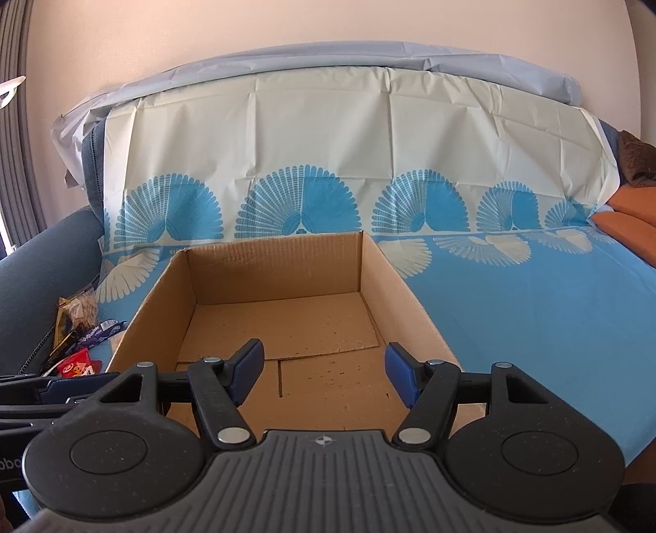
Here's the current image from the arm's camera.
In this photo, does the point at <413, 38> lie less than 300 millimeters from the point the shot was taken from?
No.
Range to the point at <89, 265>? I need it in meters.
0.537
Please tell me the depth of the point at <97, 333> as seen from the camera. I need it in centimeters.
40.8
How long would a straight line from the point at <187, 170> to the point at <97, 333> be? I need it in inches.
15.7
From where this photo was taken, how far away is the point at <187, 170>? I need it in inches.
24.0
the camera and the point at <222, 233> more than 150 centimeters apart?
No.
